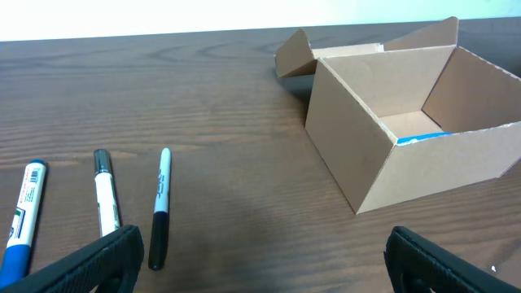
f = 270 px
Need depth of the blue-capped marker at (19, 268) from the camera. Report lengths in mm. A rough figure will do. about 202 millimetres
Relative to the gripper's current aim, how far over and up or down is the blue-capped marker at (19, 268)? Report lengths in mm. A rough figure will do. left by 187 millimetres; down by 101 millimetres
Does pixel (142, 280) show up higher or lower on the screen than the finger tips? lower
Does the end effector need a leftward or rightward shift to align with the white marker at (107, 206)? left
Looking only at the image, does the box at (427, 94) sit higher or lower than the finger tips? higher
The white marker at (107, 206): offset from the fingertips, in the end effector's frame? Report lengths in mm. left by 140 millimetres; down by 82 millimetres; forward by 120 millimetres
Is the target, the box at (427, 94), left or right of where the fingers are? right
